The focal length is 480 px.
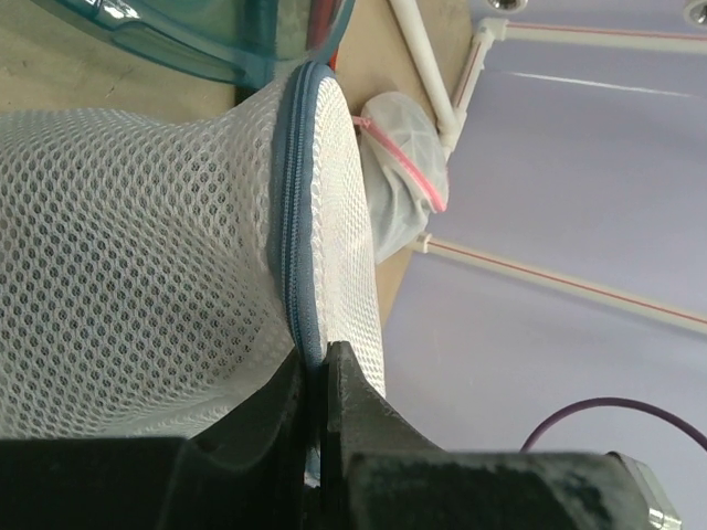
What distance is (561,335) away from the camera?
2.552ft

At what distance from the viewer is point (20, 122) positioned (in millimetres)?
157

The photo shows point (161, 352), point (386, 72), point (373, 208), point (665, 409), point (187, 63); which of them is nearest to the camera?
point (161, 352)

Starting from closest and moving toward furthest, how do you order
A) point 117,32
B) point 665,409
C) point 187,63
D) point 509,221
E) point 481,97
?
point 117,32 < point 187,63 < point 665,409 < point 509,221 < point 481,97

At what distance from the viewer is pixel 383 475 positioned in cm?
3.3

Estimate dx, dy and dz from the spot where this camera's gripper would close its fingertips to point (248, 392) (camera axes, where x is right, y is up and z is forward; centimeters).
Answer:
(-2.4, -1.4, 0.1)

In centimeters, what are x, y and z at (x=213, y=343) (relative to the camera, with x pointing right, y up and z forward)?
(-4.3, -2.4, 14.6)

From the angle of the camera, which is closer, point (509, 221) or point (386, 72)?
point (386, 72)

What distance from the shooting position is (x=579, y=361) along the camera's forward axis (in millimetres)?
761

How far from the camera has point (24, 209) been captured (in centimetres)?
14.0

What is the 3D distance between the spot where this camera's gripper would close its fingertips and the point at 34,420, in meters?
0.10

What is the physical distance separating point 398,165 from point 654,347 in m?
0.55

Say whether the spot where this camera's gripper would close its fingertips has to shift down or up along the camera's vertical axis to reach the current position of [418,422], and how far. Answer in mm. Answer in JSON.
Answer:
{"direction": "down", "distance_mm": 247}

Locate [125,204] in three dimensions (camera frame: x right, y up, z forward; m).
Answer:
(-0.067, 0.018, 0.139)

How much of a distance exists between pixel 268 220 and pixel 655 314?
79.1 centimetres

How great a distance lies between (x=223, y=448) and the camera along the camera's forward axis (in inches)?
2.85

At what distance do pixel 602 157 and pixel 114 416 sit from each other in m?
0.87

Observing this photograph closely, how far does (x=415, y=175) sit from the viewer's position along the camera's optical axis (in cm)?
46.5

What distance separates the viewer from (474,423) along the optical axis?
79.1cm

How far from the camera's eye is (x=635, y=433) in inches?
27.99

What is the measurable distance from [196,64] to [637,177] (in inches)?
31.22

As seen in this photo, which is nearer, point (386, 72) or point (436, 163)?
point (436, 163)

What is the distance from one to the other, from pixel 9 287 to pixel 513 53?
2.915 ft

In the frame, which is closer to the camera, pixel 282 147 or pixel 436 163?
pixel 282 147

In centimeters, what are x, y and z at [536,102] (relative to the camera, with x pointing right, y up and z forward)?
(34.0, 30.3, 88.5)

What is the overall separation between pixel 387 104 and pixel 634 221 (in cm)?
51.9

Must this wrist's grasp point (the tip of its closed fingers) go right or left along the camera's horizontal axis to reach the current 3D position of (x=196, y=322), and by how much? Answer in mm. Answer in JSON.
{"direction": "left", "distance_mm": 40}
